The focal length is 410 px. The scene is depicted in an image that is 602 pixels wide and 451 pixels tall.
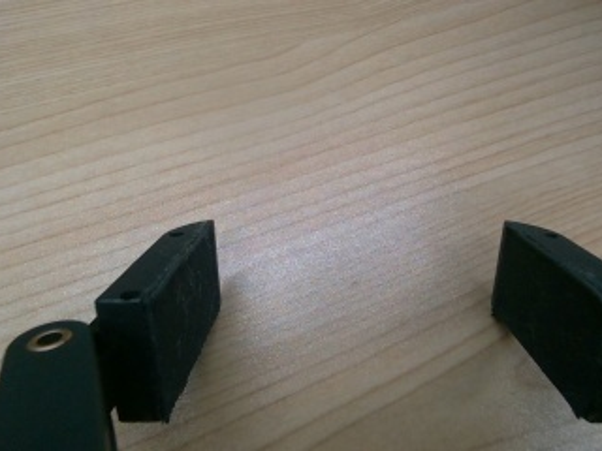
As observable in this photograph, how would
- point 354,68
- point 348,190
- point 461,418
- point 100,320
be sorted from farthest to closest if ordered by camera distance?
point 354,68, point 348,190, point 461,418, point 100,320

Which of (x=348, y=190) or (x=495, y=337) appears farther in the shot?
(x=348, y=190)

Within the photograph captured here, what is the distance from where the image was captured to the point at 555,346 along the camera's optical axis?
0.071 m

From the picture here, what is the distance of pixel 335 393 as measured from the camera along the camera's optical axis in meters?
0.094

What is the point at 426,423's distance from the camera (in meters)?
0.090

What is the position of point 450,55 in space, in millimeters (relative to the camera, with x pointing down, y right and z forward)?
(-63, 55, 147)

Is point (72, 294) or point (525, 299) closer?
point (525, 299)

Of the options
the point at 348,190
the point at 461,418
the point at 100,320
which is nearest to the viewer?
the point at 100,320

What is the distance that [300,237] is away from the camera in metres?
0.114

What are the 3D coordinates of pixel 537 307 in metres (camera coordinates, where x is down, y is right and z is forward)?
(0.016, 0.045, 0.075)

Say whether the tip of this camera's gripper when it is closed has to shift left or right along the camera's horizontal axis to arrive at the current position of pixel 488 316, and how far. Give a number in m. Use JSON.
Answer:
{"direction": "right", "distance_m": 0.033}

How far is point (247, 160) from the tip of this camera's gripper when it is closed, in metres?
0.044

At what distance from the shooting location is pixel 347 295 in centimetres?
10.5

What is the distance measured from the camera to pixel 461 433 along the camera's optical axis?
0.292 ft

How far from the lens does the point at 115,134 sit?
0.437ft

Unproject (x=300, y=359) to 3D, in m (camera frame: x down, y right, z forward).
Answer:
(0.032, 0.000, 0.098)

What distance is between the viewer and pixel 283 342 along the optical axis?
0.329ft

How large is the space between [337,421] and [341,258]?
4.0 cm

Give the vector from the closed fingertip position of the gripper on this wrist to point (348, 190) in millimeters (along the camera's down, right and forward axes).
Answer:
(-18, 0, 8)

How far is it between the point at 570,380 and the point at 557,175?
0.075m

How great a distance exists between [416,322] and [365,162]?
51 millimetres

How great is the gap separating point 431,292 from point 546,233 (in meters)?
0.033

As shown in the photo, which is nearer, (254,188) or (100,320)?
(100,320)

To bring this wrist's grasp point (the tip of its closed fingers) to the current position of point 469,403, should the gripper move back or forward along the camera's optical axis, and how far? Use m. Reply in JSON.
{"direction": "back", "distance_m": 0.021}

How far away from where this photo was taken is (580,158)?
0.124 m

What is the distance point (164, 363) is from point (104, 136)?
0.307 ft

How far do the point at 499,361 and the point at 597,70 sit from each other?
117 mm
